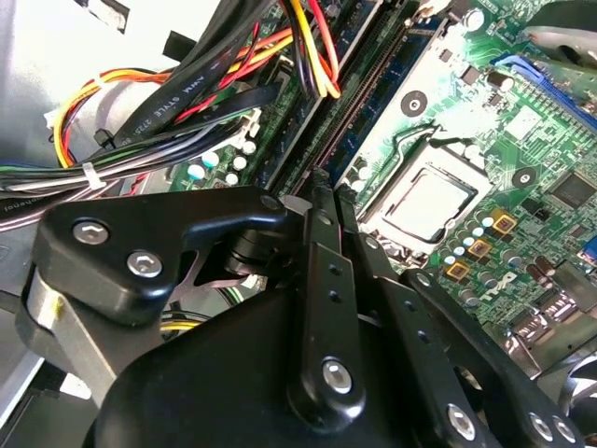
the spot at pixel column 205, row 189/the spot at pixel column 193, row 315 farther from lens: The spot at pixel column 193, row 315
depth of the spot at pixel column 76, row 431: 199 mm
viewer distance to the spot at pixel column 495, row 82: 154 mm
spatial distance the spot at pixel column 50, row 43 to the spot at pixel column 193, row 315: 148 mm
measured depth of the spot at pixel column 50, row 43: 163 mm
